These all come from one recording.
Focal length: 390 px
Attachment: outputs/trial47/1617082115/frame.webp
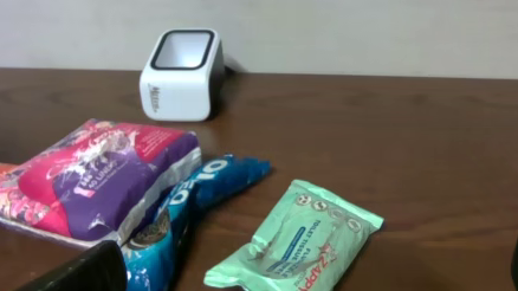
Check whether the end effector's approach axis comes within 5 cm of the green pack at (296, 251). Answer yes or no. No
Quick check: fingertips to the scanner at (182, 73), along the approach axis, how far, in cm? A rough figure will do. 38
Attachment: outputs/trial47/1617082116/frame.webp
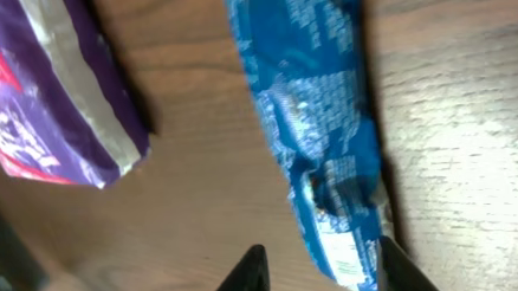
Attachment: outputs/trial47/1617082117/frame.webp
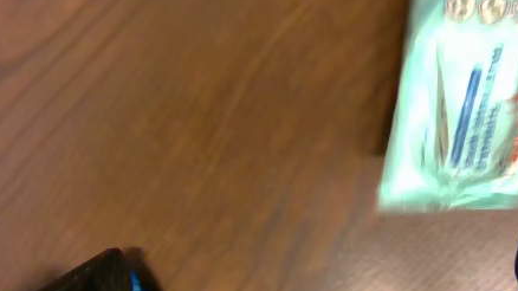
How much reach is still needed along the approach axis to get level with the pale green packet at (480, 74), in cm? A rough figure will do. 12
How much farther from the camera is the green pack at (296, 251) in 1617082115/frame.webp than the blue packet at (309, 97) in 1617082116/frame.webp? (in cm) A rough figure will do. 11
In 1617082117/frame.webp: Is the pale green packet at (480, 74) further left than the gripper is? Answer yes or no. No
